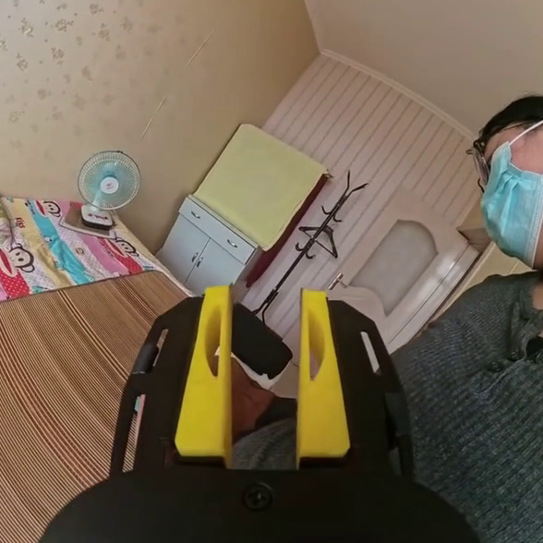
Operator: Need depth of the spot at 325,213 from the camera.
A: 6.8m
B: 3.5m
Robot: B: 3.5m
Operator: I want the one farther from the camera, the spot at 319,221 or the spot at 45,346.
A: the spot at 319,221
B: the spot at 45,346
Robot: A: the spot at 319,221
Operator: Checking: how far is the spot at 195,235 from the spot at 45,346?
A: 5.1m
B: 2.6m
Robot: B: 2.6m
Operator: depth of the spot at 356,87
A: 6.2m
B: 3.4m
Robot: B: 3.4m
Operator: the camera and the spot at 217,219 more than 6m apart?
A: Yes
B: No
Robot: B: No
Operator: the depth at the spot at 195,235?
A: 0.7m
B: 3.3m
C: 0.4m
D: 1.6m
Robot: B: 3.3m
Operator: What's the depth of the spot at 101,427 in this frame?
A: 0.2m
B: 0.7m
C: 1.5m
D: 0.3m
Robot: B: 0.7m
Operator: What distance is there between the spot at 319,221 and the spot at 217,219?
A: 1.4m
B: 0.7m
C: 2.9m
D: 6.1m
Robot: A: 1.4m
